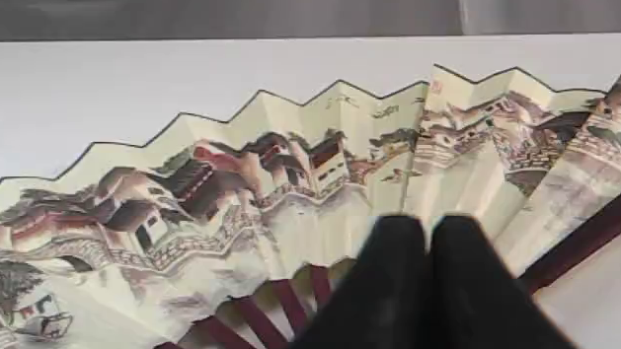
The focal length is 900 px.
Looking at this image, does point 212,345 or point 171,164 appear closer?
point 212,345

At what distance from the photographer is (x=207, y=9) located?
142.1 centimetres

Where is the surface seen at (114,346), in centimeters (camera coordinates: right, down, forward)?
(-8.7, 7.6, 43.4)

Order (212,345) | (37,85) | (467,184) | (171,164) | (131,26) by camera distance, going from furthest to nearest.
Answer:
(131,26), (37,85), (171,164), (467,184), (212,345)

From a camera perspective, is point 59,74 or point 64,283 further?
point 59,74

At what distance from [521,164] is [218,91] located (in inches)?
9.74

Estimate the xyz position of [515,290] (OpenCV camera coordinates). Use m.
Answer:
(0.021, 0.012, 0.093)

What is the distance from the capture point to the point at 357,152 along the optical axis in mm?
540

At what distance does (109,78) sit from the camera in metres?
0.694

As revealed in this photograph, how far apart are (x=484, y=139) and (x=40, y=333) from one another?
25.0 centimetres

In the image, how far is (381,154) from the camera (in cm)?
53.7

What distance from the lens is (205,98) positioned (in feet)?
2.121

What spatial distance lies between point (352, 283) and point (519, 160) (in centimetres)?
42.0

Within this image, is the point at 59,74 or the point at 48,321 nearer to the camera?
the point at 48,321

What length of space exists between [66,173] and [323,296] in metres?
0.218

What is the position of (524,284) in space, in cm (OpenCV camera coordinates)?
(10.1, 5.2, 42.7)

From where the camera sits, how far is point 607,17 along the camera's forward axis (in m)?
1.230

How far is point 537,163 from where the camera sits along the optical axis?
496 millimetres

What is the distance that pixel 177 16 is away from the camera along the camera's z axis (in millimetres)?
1459

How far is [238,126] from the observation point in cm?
59.6

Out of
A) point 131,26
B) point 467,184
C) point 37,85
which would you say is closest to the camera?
point 467,184

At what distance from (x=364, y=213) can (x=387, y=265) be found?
1.276ft

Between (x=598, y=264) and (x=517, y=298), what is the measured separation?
0.362 m
